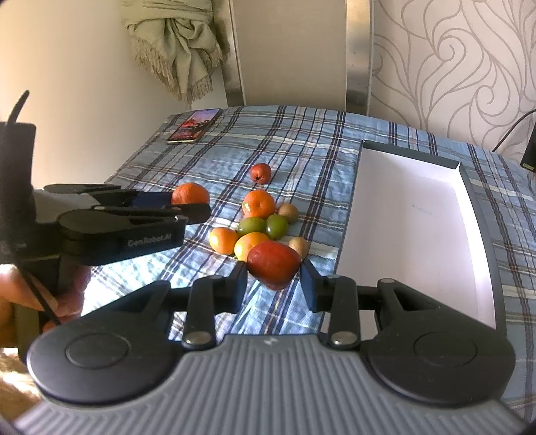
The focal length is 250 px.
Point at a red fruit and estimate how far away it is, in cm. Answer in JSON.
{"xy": [274, 263], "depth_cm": 13.6}
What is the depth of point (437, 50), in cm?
39.7
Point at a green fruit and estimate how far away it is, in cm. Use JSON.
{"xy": [276, 224], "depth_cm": 27.6}
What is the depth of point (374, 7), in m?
0.394
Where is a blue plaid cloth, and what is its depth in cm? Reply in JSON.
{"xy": [310, 148], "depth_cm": 42.7}
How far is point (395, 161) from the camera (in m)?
0.349
